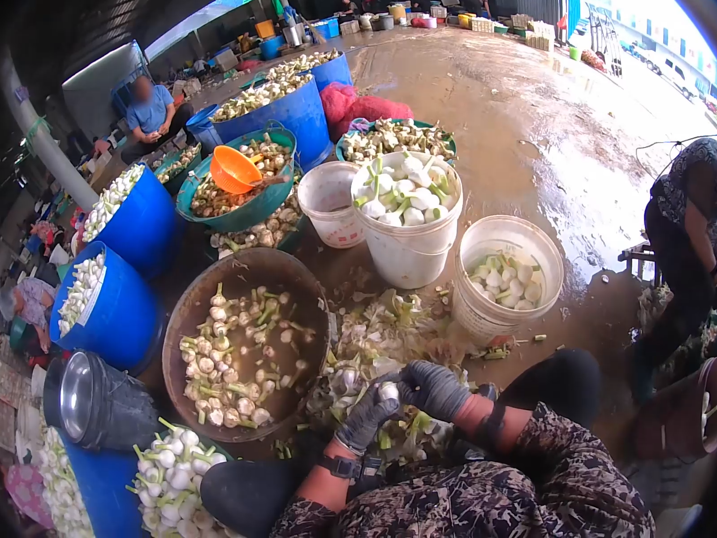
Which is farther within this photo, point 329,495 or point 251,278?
point 251,278

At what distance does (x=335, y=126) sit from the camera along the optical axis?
4.522 ft

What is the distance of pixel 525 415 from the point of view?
31.5 centimetres

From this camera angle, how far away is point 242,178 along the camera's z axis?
87.9 cm

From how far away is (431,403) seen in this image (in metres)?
0.38

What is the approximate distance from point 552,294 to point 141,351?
1.61 meters

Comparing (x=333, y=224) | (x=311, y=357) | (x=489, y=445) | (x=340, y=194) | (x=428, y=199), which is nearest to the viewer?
(x=489, y=445)

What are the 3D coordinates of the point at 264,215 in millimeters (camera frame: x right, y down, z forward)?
(-328, -187, 918)

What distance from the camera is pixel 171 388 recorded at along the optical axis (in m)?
0.70

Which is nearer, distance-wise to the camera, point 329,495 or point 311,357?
point 329,495

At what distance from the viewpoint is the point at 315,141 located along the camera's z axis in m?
1.28

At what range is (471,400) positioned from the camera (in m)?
0.37

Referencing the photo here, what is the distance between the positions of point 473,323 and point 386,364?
0.26 metres

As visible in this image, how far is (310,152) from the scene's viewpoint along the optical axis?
4.161 feet

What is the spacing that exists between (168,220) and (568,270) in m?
1.78

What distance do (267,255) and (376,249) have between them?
40.0cm

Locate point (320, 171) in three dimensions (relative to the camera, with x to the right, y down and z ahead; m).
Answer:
(-0.140, -0.361, 0.975)

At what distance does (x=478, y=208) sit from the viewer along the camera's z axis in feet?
3.51

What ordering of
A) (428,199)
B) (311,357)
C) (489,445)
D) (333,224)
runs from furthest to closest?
1. (333,224)
2. (311,357)
3. (428,199)
4. (489,445)

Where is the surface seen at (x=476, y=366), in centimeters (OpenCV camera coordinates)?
(36.4, 29.7, 75.9)

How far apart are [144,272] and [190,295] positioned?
443 millimetres

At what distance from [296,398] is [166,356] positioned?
50.3cm
